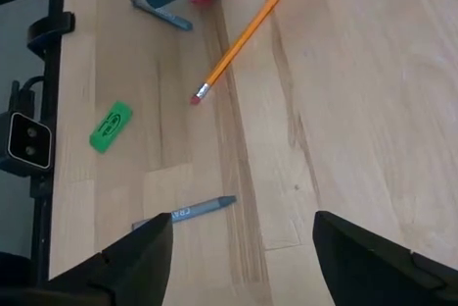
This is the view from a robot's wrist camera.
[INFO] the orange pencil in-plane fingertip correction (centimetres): left: 2.6 / up: 1.4
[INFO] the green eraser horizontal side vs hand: left
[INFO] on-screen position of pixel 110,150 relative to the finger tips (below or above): above
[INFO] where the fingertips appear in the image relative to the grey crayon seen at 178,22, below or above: below
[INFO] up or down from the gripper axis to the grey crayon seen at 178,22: up
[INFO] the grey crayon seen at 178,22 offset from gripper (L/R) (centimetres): left: 4.4
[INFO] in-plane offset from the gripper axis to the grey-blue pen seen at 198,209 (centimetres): left: 2.1 / down: 6.1
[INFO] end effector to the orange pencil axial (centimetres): 19.0
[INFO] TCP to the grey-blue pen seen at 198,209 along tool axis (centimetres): 12.7
